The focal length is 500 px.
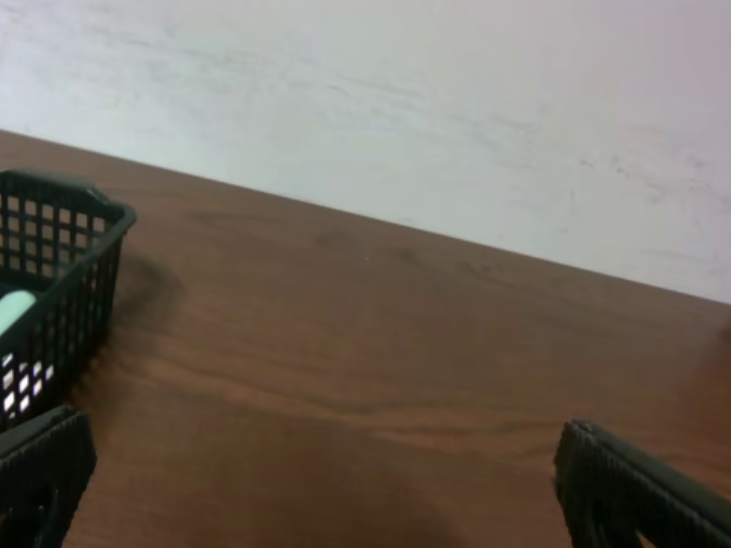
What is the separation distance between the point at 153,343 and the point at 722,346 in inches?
23.27

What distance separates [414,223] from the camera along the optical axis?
0.63m

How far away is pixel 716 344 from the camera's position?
575mm

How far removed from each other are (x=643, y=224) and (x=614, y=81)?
183 millimetres

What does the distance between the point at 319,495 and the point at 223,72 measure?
453mm

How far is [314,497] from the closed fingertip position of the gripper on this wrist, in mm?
202

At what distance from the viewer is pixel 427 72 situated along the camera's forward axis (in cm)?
54.4

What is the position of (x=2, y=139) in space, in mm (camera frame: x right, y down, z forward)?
(-426, -159, 539)

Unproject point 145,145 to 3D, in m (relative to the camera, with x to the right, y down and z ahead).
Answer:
(-0.266, -0.156, 0.573)

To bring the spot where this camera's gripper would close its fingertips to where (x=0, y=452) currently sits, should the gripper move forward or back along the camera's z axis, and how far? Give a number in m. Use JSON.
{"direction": "back", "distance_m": 0.024}

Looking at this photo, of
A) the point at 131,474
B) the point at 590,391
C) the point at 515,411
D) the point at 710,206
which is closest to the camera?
the point at 131,474

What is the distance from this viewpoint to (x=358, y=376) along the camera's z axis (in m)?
0.37

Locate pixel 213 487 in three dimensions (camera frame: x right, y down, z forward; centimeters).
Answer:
(-8.2, 11.6, 26.1)

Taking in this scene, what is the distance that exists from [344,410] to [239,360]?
0.08 metres

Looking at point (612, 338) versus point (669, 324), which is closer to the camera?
point (612, 338)

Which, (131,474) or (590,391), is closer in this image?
(131,474)

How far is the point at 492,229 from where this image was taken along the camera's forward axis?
0.64 m

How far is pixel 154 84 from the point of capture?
537 millimetres

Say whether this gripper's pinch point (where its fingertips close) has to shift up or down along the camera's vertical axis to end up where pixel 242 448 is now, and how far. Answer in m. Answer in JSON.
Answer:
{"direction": "down", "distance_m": 0.069}

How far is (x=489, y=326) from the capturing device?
0.48 metres

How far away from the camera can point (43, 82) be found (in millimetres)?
533

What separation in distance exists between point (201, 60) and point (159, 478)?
445 mm

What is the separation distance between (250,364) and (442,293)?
9.18 inches

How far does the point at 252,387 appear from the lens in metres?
0.33

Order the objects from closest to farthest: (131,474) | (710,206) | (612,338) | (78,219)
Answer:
1. (131,474)
2. (78,219)
3. (612,338)
4. (710,206)

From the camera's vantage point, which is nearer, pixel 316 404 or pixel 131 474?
pixel 131 474

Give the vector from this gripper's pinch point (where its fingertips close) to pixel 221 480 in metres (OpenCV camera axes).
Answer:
(-0.070, 0.079, 0.171)
